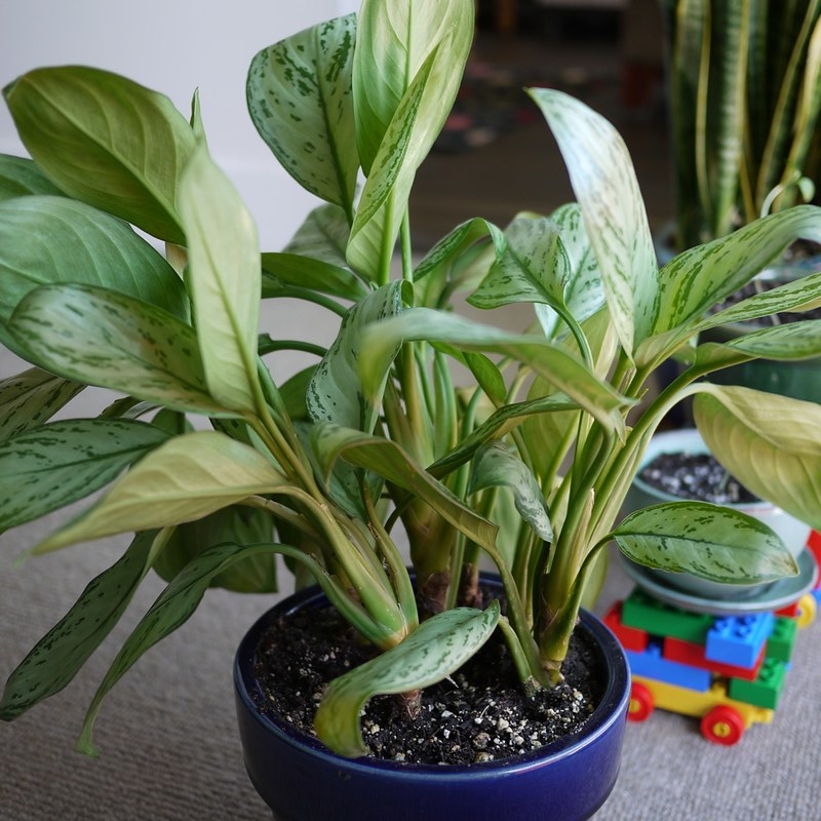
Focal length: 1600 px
### Kindly provide the distance between the colorful lego brick near (704, 663) and the blue lego brick near (667, 669). Measure in cm. Format: JSON
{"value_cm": 2.3}

### Kindly provide the distance between the green lego brick near (664, 618) and point (247, 301). Measure in cm. Format: JSON
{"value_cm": 43.8}

### Kindly provide the distance between point (469, 595) and point (667, 547). Measure in cm. Format: JSON
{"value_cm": 12.8}

### What's the camera's distance to the colorful lego brick near (704, 663)? Measure in cm. Format: JSON
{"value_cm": 95.4}

### point (247, 301) further from lens than the blue lego brick near (667, 669)
Format: JSON
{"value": false}

### Camera distance of the green lego brick near (664, 618)? Measure in cm. Format: JSON
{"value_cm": 95.9}

